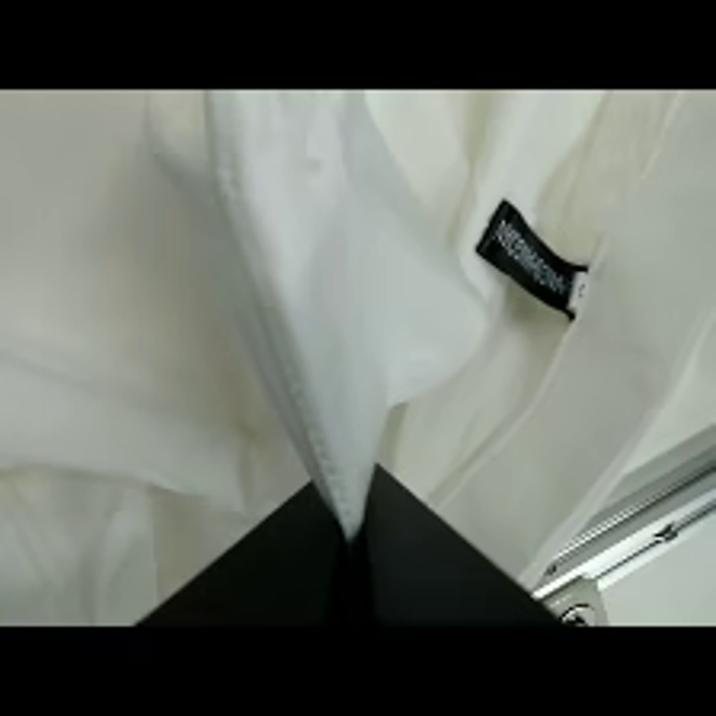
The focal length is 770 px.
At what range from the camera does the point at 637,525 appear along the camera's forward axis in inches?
12.63

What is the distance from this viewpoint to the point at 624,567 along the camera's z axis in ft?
1.062

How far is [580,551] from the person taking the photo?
31.9cm

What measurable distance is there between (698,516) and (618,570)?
4.1 centimetres

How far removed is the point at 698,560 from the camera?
0.335 meters

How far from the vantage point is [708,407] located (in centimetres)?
32.3

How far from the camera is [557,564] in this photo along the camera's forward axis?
0.319 metres

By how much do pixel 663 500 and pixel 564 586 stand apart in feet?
0.183

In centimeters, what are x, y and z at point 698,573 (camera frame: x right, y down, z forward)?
(16.1, 9.0, 33.8)

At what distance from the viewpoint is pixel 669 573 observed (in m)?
0.333

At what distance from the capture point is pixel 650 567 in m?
0.329

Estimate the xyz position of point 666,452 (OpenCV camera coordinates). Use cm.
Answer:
(14.1, 3.5, 32.7)

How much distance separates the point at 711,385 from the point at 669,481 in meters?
0.044

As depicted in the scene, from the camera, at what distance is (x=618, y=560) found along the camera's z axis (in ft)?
1.056

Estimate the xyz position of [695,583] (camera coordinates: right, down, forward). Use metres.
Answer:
(0.160, 0.095, 0.340)
